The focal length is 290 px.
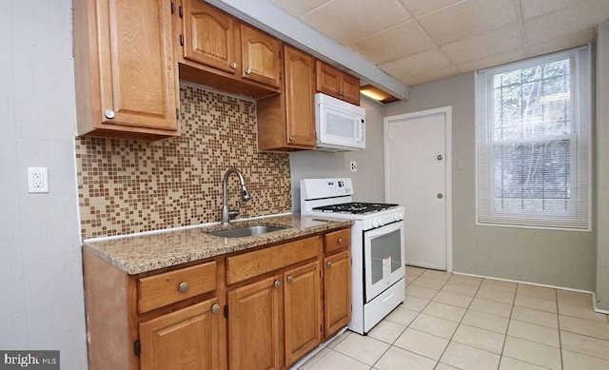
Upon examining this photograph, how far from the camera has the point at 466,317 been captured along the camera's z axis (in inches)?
92.5

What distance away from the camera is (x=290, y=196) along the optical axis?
2.59m

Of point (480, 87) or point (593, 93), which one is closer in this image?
point (593, 93)

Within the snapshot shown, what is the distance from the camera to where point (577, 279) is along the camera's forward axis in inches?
109

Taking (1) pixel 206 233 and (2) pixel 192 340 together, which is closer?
(2) pixel 192 340

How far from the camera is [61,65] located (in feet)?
4.60

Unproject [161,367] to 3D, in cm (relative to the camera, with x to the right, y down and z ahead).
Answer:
(-56, 71, 112)

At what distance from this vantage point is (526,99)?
2.96 metres

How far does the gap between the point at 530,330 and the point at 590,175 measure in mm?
1597

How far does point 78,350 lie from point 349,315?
1626mm

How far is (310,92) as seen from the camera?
2.30 m

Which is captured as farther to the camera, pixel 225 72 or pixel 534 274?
pixel 534 274

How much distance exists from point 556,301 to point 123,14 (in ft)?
12.5

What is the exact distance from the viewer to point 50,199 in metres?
1.37

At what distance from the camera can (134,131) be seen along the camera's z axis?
137cm

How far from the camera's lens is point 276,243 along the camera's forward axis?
156 centimetres

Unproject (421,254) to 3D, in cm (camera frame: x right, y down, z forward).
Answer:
(150, 89, 368)

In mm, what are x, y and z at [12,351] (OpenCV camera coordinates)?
(-1288, 735, 1267)

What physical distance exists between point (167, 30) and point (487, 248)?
3.60m

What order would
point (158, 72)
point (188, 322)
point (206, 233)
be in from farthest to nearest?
point (206, 233), point (158, 72), point (188, 322)

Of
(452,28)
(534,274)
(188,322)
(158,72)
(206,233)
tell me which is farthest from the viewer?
(534,274)

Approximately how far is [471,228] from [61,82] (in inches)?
149

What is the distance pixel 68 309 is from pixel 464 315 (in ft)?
8.91
